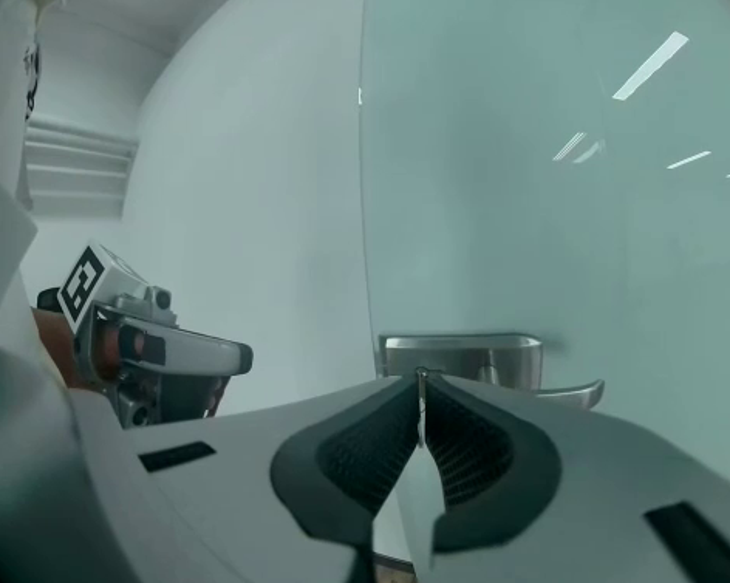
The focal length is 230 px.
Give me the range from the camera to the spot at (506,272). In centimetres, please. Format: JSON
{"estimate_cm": 20.9}

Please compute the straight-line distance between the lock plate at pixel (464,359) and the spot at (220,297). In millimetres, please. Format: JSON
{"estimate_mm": 465}

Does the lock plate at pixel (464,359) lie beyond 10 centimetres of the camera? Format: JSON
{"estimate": true}

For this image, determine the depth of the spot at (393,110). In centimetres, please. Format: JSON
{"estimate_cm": 23.4}

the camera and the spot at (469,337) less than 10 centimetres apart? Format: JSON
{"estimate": false}

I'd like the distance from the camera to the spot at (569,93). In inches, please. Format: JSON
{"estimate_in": 5.6}

